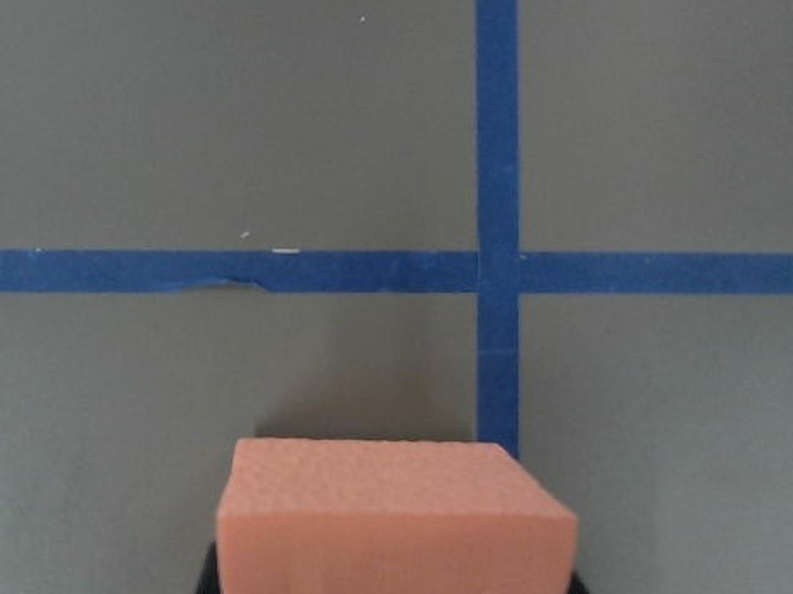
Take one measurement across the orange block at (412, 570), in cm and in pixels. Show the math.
Actual size ≈ 5.5 cm
Endpoints: (221, 570), (570, 570)
Size in the image = 570 − 221 = 349 px
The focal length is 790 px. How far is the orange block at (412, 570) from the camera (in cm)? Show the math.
Depth = focal length × actual size / size in the image = 790 × 5.5 / 349 = 12.4 cm
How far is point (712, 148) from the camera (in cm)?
18.5
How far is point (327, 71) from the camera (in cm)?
18.2
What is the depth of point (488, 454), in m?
0.168
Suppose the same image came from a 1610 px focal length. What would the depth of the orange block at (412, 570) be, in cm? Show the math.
Depth = focal length × actual size / size in the image = 1610 × 5.5 / 349 = 25.4 cm
